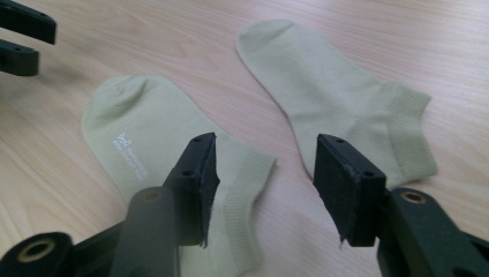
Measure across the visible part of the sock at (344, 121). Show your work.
Physical size ≈ 15.1 cm
Edge pixels: (248, 68), (435, 171)
Size in pixels = √((435 - 248)² + (171 - 68)²) = 213 px
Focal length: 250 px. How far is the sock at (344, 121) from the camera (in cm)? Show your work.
Depth = focal length × physical size / size in pixels = 250 × 15.1 / 213 = 17.7 cm
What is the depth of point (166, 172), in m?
0.166
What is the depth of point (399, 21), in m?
0.234
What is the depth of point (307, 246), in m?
0.132
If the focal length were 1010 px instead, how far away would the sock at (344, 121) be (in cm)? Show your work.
Depth = focal length × physical size / size in pixels = 1010 × 15.1 / 213 = 71.6 cm
